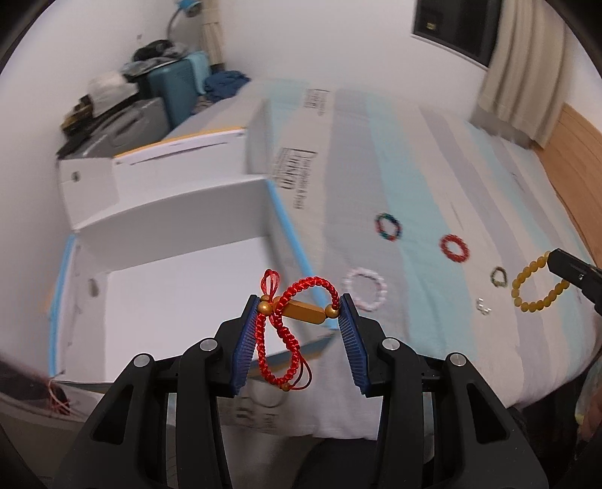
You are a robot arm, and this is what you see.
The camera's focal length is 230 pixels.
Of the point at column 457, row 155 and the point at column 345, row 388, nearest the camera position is the point at column 345, row 388.
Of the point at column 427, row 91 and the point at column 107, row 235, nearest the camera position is the point at column 107, row 235.
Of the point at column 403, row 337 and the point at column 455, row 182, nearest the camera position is the point at column 403, row 337.
